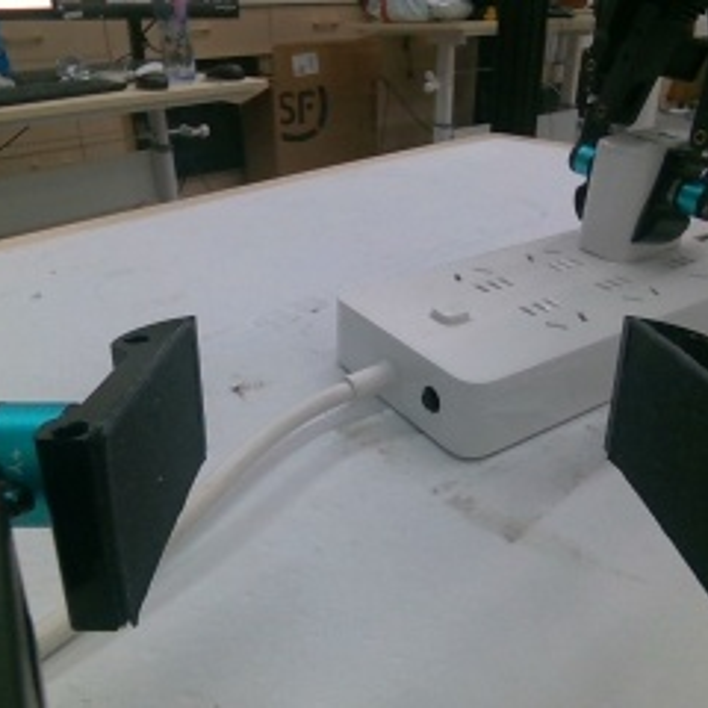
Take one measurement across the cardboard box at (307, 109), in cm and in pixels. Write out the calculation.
Actual span ≈ 60.5 cm
Edges: (242, 113), (375, 105)
Span in pixels = √((375 − 242)² + (113 − 105)²) = 133 px
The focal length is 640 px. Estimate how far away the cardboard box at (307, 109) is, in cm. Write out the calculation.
Distance from the camera = focal length × actual span / span in pixels = 640 × 60.5 / 133 = 291.1 cm
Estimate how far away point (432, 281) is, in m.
0.26
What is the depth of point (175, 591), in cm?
16.3
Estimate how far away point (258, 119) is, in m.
2.73
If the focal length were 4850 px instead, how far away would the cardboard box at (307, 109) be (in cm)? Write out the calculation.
Distance from the camera = focal length × actual span / span in pixels = 4850 × 60.5 / 133 = 2206.2 cm
